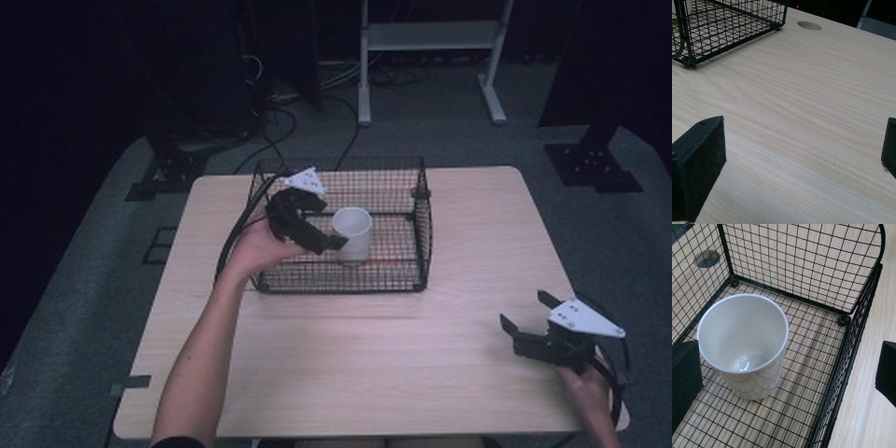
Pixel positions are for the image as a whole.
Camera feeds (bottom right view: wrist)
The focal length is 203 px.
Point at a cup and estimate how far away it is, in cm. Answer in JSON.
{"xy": [743, 345], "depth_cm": 24.9}
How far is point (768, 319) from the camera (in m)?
0.193
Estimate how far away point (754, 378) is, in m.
0.155
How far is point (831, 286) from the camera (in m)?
0.327
